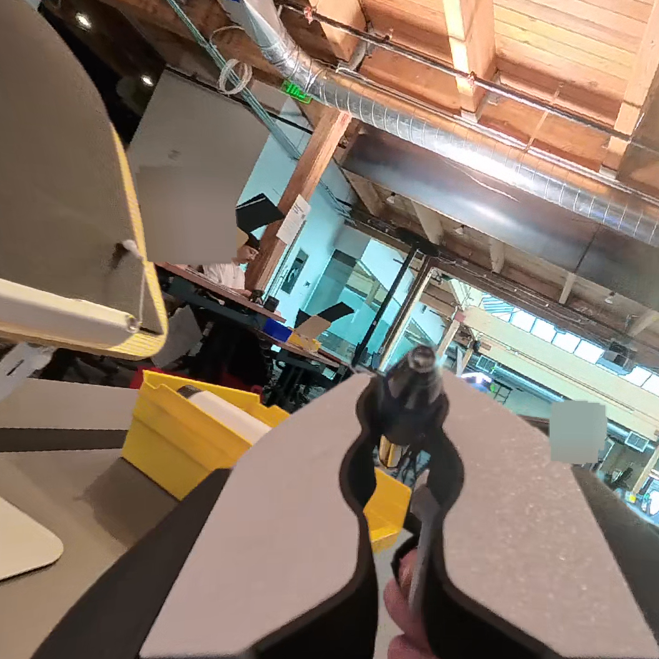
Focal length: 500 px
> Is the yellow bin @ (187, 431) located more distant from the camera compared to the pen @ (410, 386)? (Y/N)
Y.
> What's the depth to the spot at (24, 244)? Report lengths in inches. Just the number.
13.6
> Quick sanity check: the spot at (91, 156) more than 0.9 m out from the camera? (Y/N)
N.
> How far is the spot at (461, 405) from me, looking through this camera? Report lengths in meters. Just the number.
0.107
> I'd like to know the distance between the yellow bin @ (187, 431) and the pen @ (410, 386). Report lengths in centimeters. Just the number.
48.2
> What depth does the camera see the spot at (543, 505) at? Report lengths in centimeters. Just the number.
7.6
